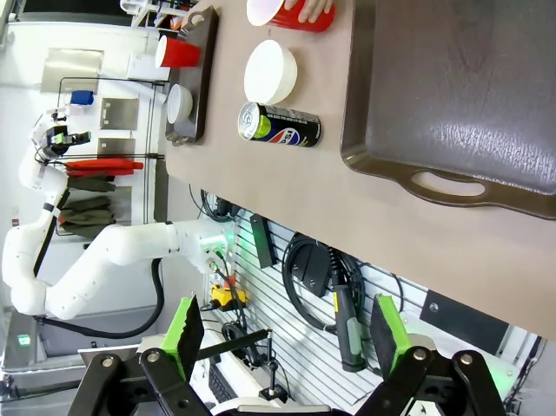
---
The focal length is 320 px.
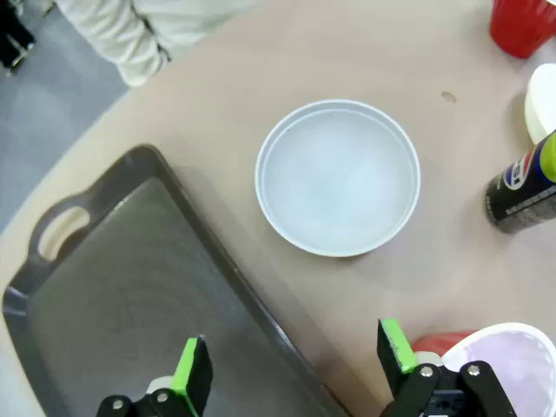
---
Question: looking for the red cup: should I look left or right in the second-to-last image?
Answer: left

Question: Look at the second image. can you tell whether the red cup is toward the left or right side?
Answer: right

